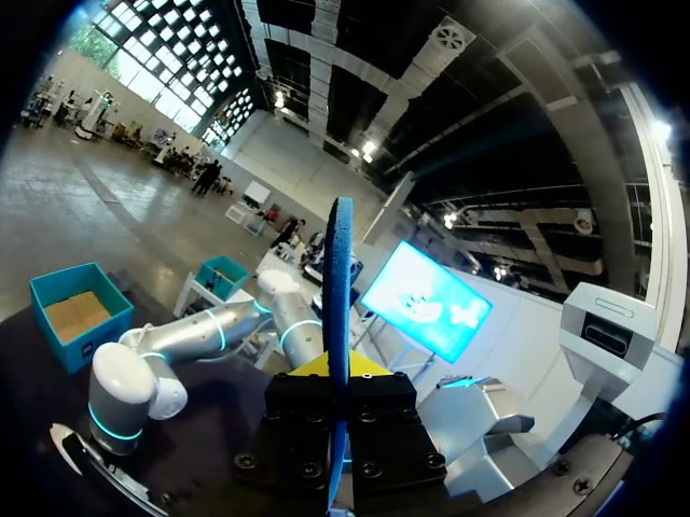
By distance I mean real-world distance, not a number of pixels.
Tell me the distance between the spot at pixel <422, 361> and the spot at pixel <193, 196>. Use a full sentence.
The straight-line distance between the spot at pixel <422, 361> and the spot at pixel <193, 196> is 7.7 m.
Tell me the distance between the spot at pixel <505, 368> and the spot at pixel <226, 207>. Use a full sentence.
The straight-line distance between the spot at pixel <505, 368> and the spot at pixel <226, 207> is 8.8 m.
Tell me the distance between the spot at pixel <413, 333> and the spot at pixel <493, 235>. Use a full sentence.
The straight-line distance between the spot at pixel <413, 333> and the spot at pixel <493, 235> is 7.3 m.
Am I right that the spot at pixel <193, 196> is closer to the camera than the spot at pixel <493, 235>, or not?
Yes.
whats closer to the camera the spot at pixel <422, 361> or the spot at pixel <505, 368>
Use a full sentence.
The nearer to the camera, of the spot at pixel <422, 361> and the spot at pixel <505, 368>, is the spot at pixel <505, 368>.
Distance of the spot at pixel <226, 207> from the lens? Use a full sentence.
The spot at pixel <226, 207> is at a depth of 7.4 m.
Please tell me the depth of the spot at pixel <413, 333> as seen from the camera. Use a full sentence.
From the viewpoint of this photo, the spot at pixel <413, 333> is 1.8 m away.
